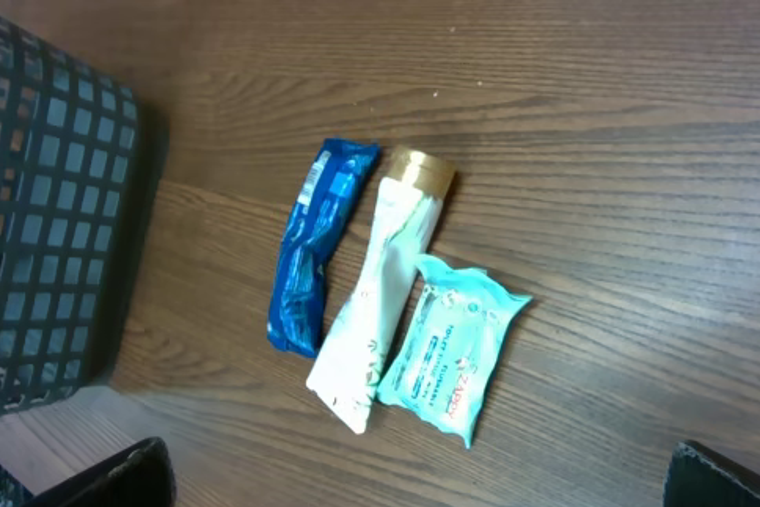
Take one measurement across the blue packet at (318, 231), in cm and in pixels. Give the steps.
True size ≈ 18.6 cm
Edges: (283, 350), (346, 142)
Size in pixels = √((346 − 283)² + (350 − 142)²) = 217 px
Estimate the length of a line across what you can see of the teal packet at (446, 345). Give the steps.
True size ≈ 11.4 cm
Edges: (417, 415), (478, 270)
Size in pixels = √((478 − 417)² + (415 − 270)²) = 157 px
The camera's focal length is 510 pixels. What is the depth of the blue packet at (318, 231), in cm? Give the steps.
Depth = focal length × true size ÷ size in pixels = 510 × 18.6 ÷ 217 = 43.7 cm
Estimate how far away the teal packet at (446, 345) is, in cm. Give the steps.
Depth = focal length × true size ÷ size in pixels = 510 × 11.4 ÷ 157 = 37.0 cm
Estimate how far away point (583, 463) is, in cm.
33.3
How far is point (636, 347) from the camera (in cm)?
32.3
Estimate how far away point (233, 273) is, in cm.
50.1
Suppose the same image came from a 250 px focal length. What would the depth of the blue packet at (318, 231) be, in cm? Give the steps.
Depth = focal length × true size ÷ size in pixels = 250 × 18.6 ÷ 217 = 21.4 cm
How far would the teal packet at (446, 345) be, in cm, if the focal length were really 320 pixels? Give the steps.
Depth = focal length × true size ÷ size in pixels = 320 × 11.4 ÷ 157 = 23.2 cm
